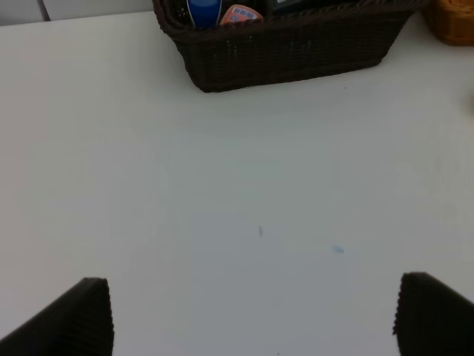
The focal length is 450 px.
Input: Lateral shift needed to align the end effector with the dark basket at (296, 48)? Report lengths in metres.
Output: right: 0.056 metres
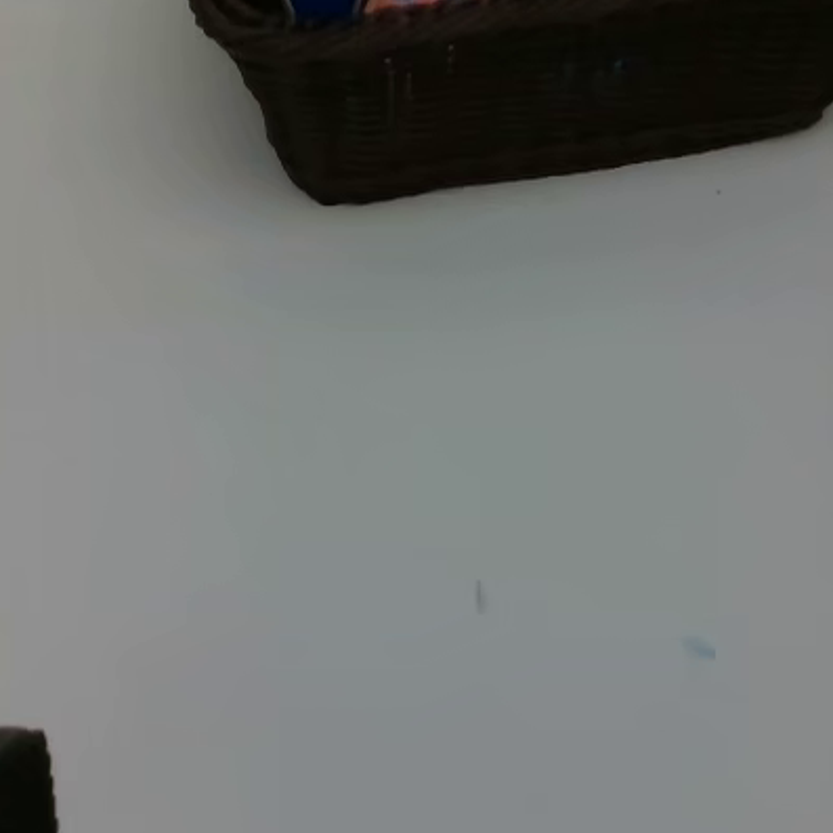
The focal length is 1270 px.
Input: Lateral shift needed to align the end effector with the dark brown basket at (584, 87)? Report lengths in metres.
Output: right: 0.057 metres
